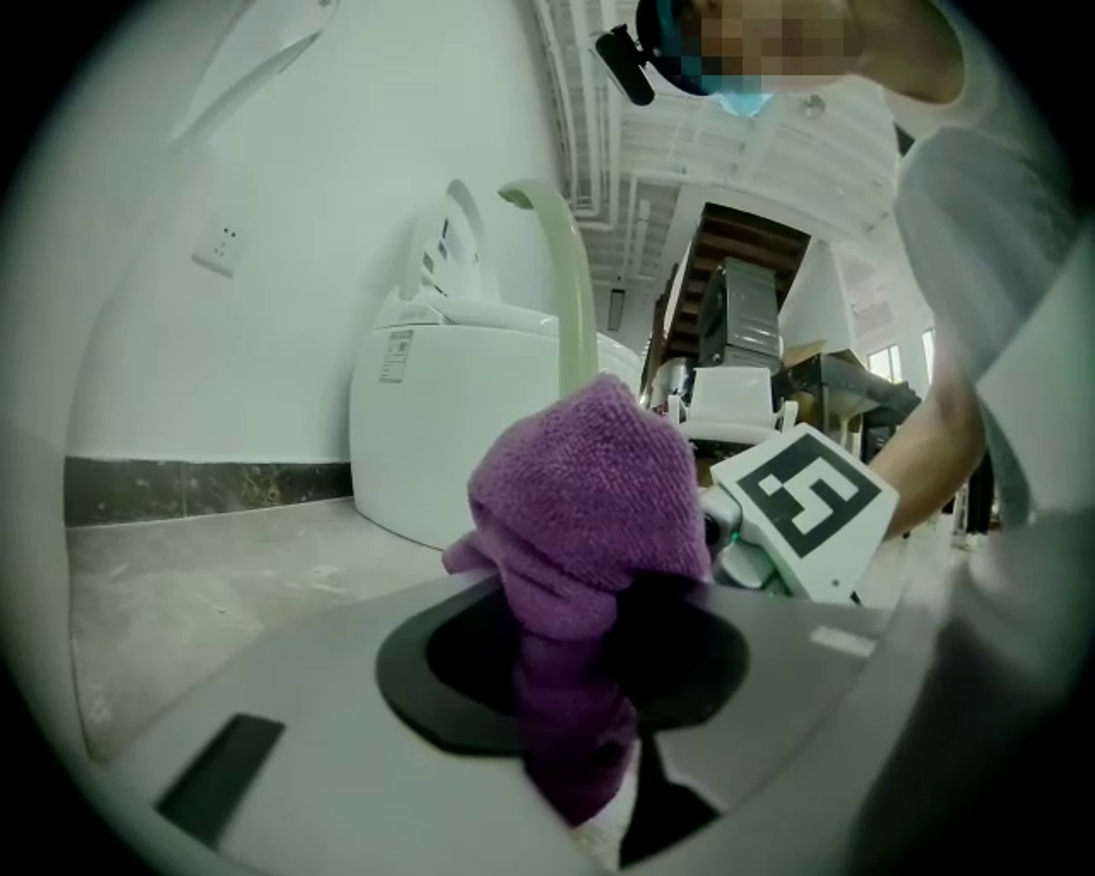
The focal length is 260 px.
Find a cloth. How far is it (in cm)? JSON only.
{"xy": [584, 500], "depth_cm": 7.9}
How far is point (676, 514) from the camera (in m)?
0.075
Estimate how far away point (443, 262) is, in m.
0.637
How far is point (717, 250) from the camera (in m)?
2.113
